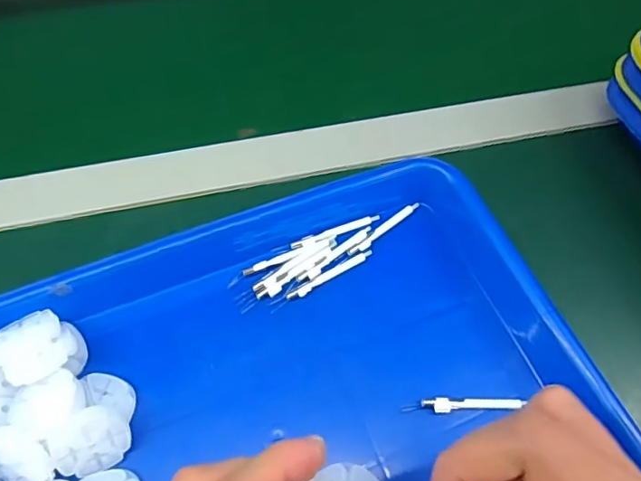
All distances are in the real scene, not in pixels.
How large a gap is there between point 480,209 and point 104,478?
25.4cm

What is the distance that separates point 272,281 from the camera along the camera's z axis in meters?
0.315

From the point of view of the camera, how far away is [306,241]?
33.1 cm

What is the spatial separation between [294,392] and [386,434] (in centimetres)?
5.3

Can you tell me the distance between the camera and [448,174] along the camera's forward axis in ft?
1.107

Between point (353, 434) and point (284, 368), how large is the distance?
0.167 feet

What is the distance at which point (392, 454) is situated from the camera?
27.5cm

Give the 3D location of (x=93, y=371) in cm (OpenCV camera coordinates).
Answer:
(-12.2, 7.0, 28.3)

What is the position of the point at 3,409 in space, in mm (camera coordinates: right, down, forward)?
(-156, 83, 257)

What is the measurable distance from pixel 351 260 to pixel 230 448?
12.7 centimetres

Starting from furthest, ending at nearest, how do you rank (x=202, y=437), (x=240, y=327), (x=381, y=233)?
(x=381, y=233) > (x=240, y=327) > (x=202, y=437)

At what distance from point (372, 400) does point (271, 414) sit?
0.180 feet

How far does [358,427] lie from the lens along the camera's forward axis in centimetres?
28.2

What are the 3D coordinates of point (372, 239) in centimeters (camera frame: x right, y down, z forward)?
(3.2, -0.1, 33.5)

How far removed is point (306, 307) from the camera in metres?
0.311

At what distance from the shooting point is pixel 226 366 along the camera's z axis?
0.294m

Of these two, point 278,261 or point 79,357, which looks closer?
point 79,357

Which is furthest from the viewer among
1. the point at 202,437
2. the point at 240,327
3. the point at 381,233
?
the point at 381,233

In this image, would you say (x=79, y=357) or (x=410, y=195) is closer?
(x=79, y=357)

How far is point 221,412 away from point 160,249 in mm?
105

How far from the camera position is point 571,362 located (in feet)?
0.939

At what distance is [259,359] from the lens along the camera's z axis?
0.297 m

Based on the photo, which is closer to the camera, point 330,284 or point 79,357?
point 79,357
